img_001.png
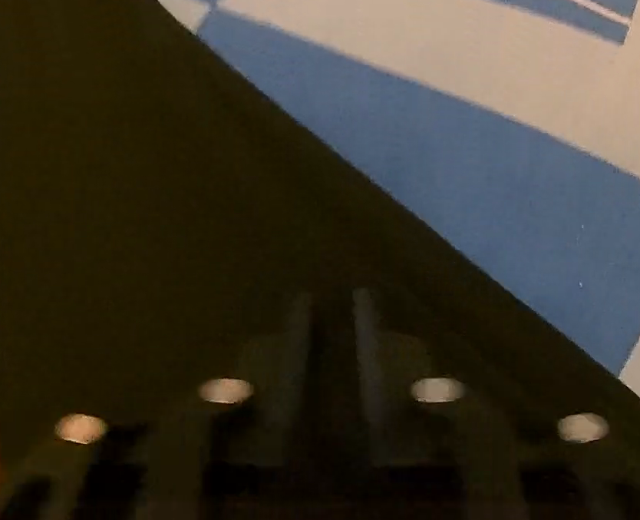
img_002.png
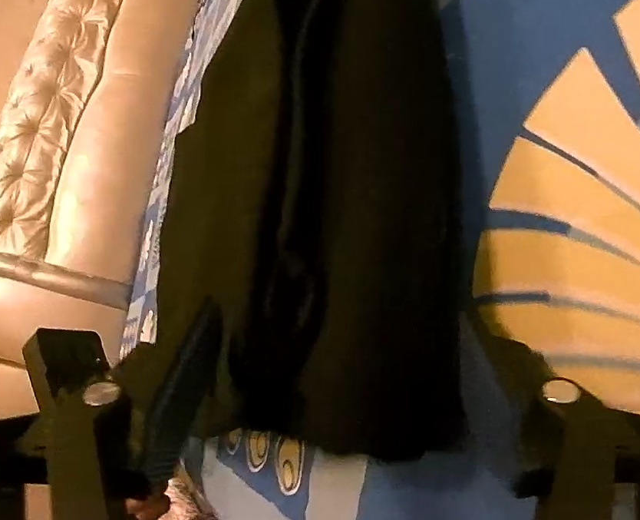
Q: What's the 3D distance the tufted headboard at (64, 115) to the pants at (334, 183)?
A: Approx. 139.5 cm
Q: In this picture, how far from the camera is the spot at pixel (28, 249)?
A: Approx. 110.1 cm
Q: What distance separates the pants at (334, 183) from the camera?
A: Approx. 11.8 cm
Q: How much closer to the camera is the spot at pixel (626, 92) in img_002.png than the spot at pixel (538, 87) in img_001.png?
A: 5.5 cm
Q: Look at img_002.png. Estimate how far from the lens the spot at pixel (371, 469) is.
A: Approx. 15.2 cm
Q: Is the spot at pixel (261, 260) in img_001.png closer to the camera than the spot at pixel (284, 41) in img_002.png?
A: No
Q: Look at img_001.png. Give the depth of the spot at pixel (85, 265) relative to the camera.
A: Approx. 16.8 cm
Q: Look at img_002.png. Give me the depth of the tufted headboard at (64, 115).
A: Approx. 121.4 cm
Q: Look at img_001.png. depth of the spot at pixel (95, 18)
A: Approx. 22.7 cm
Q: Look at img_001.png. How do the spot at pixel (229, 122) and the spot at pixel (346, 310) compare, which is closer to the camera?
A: The spot at pixel (346, 310)
